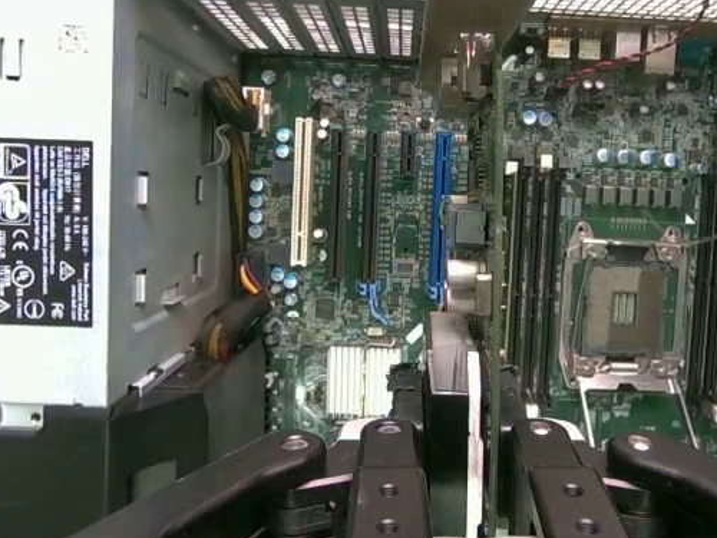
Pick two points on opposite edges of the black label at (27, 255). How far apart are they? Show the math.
Actual span ≈ 6.4 cm
Endpoints: (27, 139), (27, 324)
Apparent span = 324 - 139 = 185 px
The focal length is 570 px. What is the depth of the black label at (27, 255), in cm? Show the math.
Distance from the camera = focal length * actual span / apparent span = 570 * 6.4 / 185 = 19.7 cm
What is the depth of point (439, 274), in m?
0.339
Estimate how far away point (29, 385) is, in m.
0.195
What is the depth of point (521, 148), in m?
0.337
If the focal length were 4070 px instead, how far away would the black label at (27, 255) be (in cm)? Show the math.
Distance from the camera = focal length * actual span / apparent span = 4070 * 6.4 / 185 = 140.8 cm
